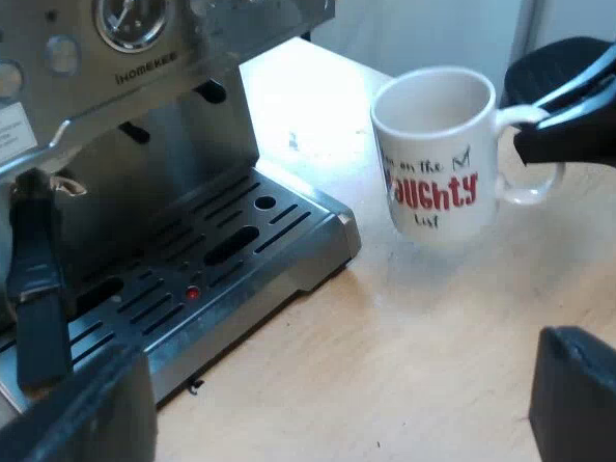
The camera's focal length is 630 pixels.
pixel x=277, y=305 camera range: 507mm
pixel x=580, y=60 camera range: 1212mm
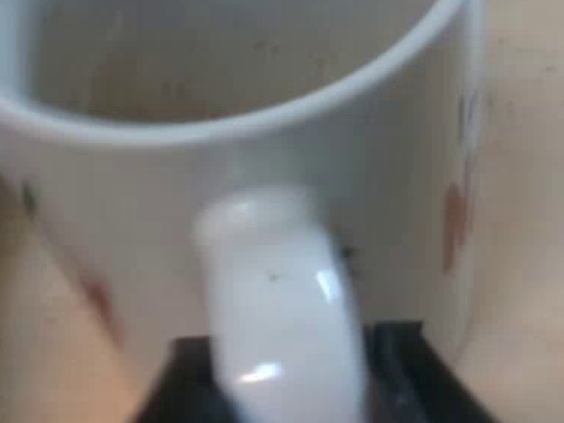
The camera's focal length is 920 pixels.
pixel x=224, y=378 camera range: 99mm
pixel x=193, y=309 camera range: 136mm
